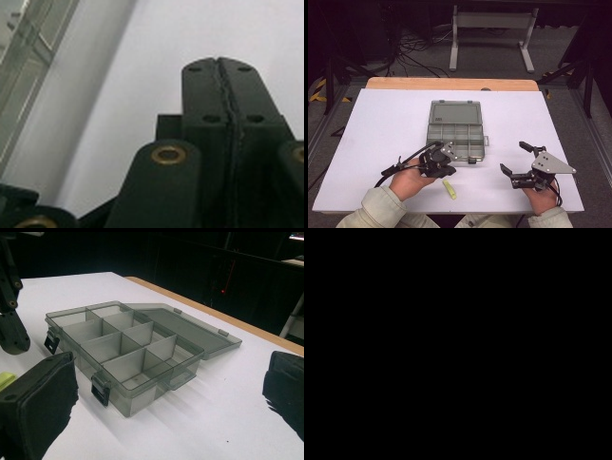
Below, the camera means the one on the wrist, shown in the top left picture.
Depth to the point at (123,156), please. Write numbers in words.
One hundred fifty-two millimetres
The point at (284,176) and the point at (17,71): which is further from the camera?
The point at (17,71)
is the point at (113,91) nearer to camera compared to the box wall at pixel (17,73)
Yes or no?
No
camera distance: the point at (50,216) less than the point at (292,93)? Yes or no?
Yes
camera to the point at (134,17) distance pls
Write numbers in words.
One hundred sixty-one millimetres
